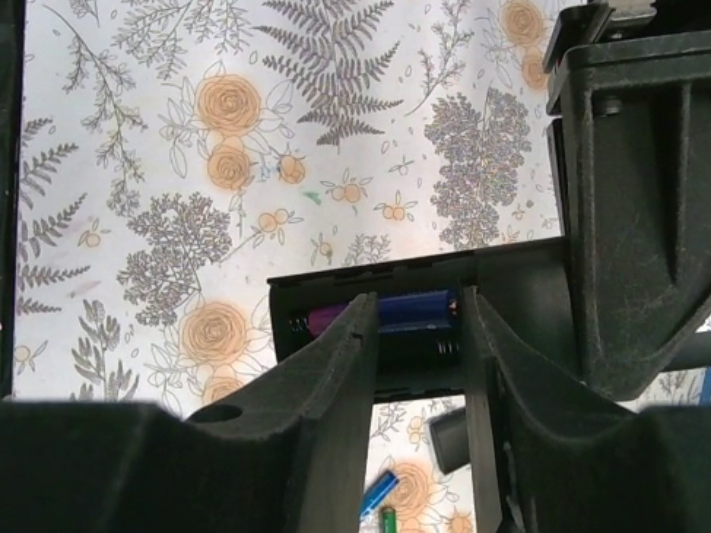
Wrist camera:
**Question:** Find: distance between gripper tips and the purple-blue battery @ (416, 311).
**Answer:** about 0.4 cm

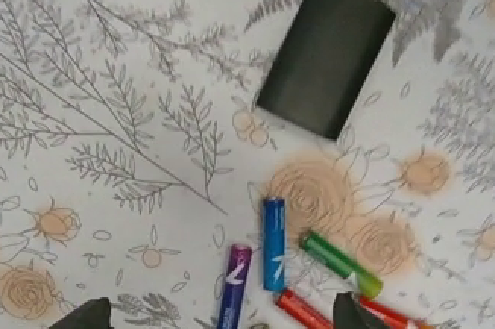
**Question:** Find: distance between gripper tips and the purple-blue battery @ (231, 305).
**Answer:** about 13.0 cm

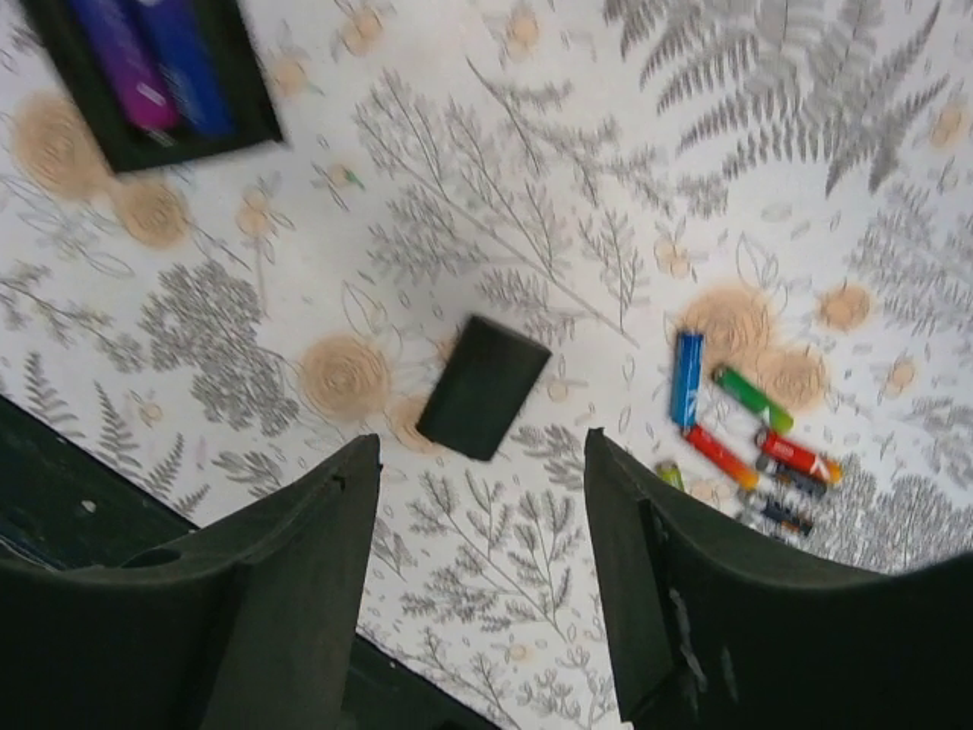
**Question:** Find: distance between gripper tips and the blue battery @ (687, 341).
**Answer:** about 14.5 cm

